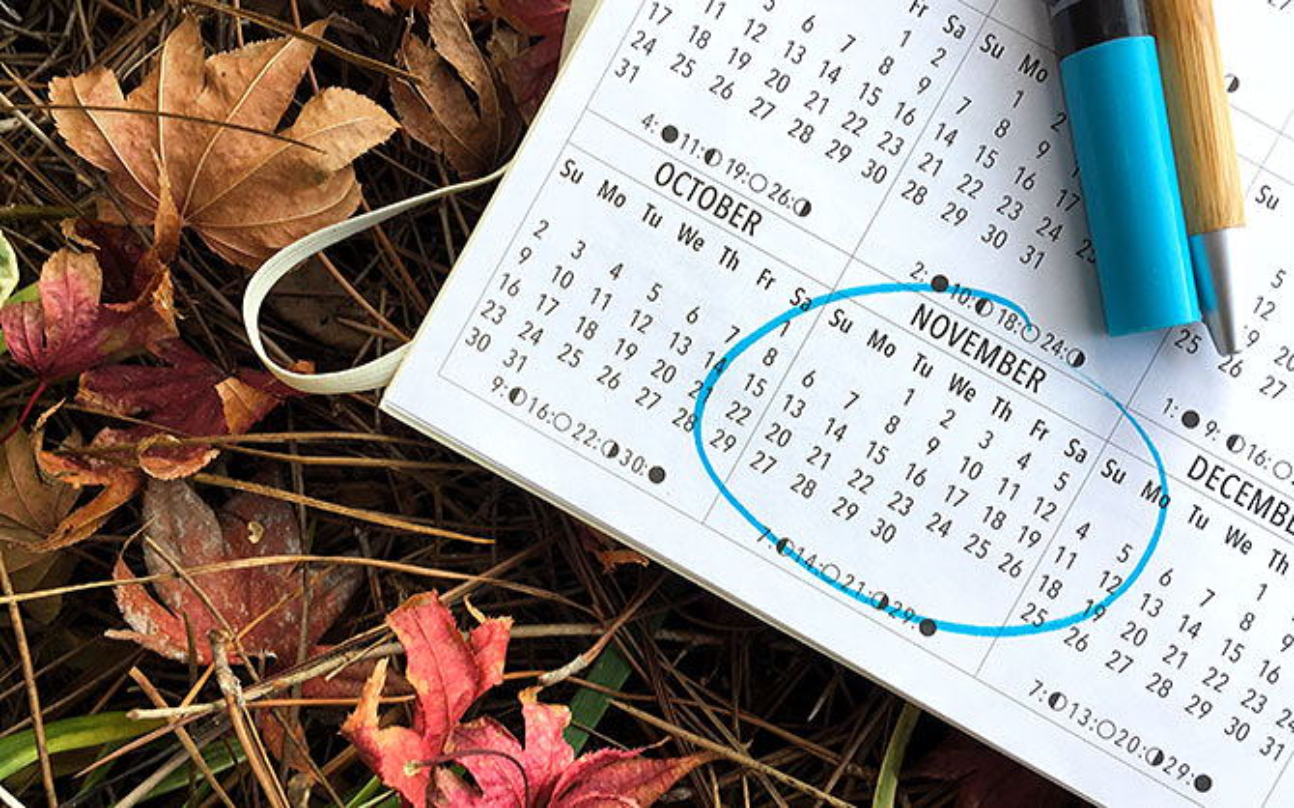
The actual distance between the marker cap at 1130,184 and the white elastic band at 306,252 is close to 0.127 meters.
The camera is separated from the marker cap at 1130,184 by 0.293 meters.
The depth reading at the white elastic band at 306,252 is 0.312 meters.
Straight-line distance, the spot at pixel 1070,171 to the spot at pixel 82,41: 0.162 meters.
